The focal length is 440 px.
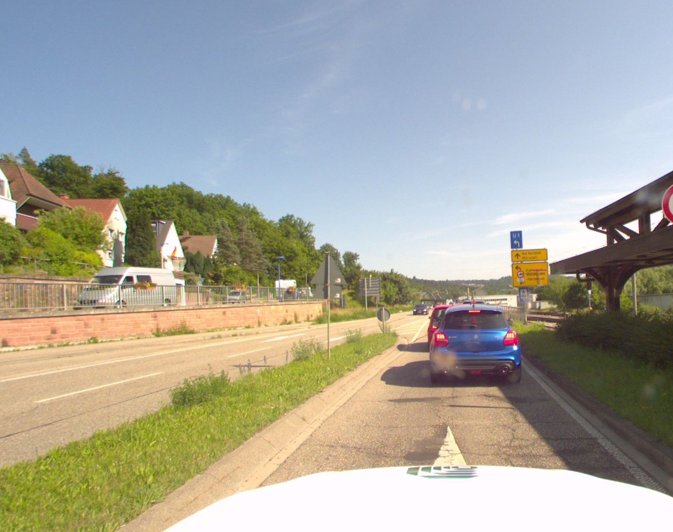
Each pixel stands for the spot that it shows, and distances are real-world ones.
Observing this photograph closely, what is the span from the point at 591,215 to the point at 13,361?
58.6ft

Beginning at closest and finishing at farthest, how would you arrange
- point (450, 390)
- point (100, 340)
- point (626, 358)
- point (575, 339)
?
point (450, 390)
point (626, 358)
point (575, 339)
point (100, 340)

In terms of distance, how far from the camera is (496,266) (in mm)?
20733

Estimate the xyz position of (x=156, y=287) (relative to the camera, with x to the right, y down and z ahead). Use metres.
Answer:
(-8.03, 1.12, 23.09)

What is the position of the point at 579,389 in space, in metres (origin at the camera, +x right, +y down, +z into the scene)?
(3.83, 1.91, 6.07)

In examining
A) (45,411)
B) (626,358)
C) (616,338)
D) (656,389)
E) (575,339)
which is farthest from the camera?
(575,339)

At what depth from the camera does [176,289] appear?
24.1 meters

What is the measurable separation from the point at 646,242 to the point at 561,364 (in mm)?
3579

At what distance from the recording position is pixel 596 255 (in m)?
11.4

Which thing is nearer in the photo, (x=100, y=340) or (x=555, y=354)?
(x=555, y=354)

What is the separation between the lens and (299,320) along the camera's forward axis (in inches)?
1400

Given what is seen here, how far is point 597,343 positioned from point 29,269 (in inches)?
1074

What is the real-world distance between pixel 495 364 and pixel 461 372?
697 millimetres

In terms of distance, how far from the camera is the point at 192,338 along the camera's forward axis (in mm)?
20866

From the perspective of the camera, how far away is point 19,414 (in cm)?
764

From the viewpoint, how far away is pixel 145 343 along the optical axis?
62.3ft

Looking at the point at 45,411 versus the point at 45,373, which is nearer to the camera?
the point at 45,411

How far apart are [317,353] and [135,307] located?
16.3 meters

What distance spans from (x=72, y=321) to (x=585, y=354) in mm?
18364

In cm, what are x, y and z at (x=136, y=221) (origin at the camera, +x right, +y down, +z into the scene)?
(-2386, -519, 6285)

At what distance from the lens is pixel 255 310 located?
29.6m

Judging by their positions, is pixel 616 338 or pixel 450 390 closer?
pixel 450 390

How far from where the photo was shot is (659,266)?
12682 mm
